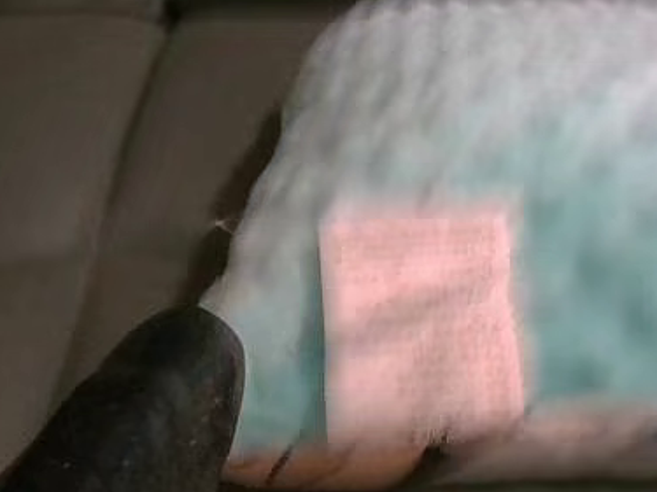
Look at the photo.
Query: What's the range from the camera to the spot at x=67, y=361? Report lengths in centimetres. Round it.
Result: Around 27 cm.
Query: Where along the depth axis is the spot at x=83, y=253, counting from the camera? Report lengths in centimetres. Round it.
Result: Around 32 cm.
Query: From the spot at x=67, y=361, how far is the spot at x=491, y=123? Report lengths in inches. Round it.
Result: Around 7 in.
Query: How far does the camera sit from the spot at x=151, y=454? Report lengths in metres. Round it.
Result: Around 0.07 m.
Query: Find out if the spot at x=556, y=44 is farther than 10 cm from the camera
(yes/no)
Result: Yes.
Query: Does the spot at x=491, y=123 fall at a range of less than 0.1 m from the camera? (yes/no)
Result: No.
